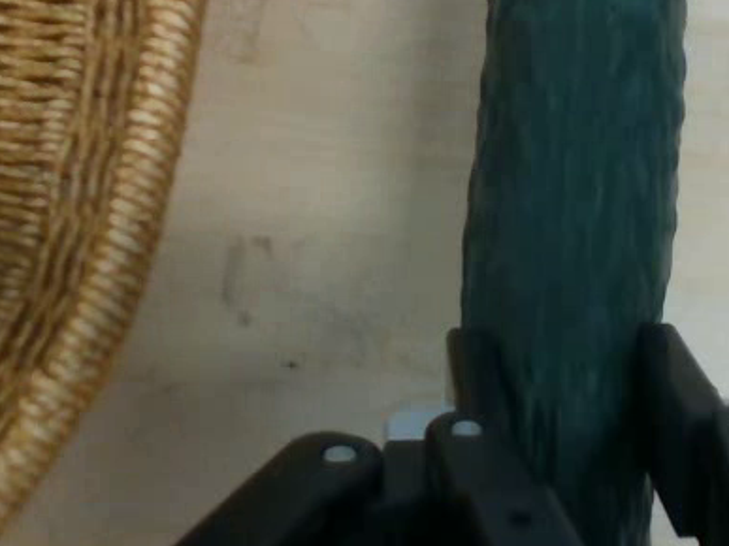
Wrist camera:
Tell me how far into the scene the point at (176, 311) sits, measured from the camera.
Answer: 277 mm.
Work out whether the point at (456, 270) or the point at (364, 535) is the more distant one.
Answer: The point at (456, 270).
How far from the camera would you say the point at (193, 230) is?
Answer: 281 mm.
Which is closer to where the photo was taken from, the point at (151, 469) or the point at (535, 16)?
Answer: The point at (535, 16).
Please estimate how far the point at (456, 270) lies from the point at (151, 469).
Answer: 86 mm.
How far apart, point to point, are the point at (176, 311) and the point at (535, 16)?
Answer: 120 mm.
